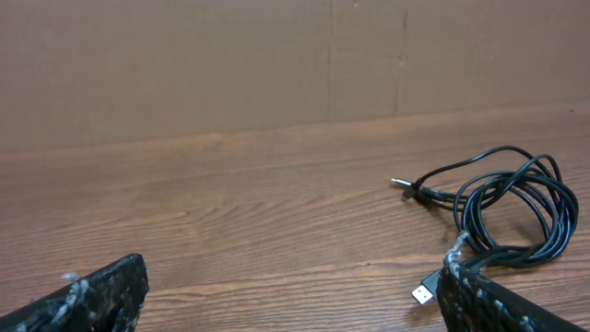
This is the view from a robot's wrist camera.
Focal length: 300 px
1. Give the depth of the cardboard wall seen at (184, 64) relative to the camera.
approximately 0.541 m
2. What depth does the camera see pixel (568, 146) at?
approximately 0.492 m
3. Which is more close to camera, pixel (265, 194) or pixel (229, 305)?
pixel (229, 305)
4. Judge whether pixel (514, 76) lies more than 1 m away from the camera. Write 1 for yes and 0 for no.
0
